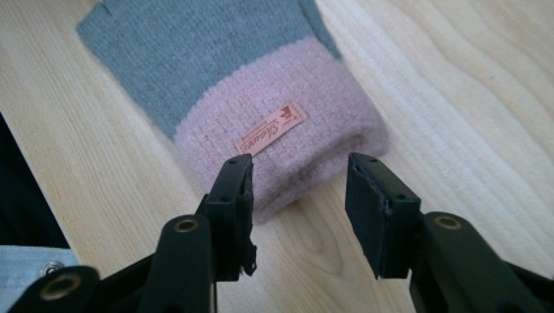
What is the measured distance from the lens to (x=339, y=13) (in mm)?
155

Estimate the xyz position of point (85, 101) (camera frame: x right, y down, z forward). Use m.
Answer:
(-0.114, -0.033, 0.168)

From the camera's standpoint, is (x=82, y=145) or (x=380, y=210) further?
(x=82, y=145)

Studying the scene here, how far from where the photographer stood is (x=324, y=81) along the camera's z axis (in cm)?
13.8

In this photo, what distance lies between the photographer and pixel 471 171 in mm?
138

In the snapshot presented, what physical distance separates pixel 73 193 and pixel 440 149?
201 mm

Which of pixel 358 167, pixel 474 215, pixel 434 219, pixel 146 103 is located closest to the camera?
pixel 434 219

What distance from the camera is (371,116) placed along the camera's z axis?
0.13 metres

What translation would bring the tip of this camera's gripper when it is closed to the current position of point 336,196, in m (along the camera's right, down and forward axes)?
(0.021, 0.014, 0.032)

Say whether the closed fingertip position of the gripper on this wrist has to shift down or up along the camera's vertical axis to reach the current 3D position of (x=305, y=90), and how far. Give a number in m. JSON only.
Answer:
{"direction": "up", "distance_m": 0.038}

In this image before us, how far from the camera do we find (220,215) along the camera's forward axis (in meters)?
0.07

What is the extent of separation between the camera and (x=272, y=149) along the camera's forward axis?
13.2cm

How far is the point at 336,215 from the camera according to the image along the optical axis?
14.3 centimetres

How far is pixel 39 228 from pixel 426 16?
0.26 m

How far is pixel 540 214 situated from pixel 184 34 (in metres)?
0.20

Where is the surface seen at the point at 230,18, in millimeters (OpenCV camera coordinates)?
(-26, -77, 158)

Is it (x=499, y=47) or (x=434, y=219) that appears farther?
(x=499, y=47)

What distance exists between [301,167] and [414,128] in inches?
2.47

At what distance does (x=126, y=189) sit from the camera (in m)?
0.16

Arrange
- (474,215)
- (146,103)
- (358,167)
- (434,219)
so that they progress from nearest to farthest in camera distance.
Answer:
(434,219) → (358,167) → (474,215) → (146,103)

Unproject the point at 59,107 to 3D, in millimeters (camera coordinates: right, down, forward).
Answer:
(-130, -29, 169)

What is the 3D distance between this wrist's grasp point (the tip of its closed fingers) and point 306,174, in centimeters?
2.7

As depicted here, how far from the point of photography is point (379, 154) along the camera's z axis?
14.3 centimetres

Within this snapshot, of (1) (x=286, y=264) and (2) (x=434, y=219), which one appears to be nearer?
(2) (x=434, y=219)

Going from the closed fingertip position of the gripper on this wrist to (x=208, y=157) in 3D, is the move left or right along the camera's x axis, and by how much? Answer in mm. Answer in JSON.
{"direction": "left", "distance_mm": 42}

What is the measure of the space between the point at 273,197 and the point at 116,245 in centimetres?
9.3

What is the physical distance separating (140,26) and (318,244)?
159mm
